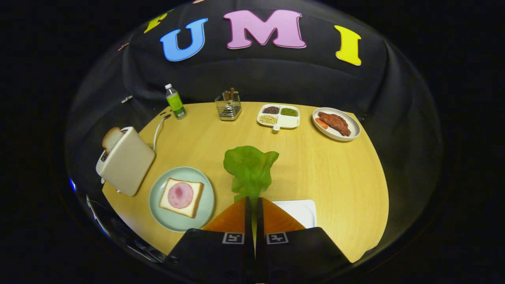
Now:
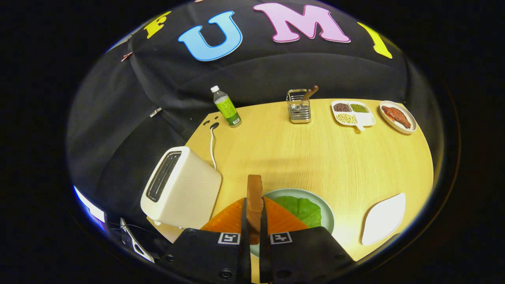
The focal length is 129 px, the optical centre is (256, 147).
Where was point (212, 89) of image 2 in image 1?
[166, 86]
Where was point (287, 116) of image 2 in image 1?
[221, 114]
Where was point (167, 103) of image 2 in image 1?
[138, 92]
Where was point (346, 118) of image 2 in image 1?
[268, 119]
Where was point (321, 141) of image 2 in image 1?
[234, 137]
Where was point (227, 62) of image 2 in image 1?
[189, 63]
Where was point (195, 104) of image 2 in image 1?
[159, 96]
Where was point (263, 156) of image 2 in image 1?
[186, 143]
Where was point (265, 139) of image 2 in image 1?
[194, 131]
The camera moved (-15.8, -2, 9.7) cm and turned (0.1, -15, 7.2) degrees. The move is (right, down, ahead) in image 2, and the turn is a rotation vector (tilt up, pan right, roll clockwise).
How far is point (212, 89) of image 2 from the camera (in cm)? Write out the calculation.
In image 1: (166, 86)
Lens distortion: too large to triangulate
Depth by eye: about 42.9 cm
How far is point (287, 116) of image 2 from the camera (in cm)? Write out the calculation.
In image 1: (221, 114)
Lens distortion: too large to triangulate
Depth by eye: about 49.8 cm
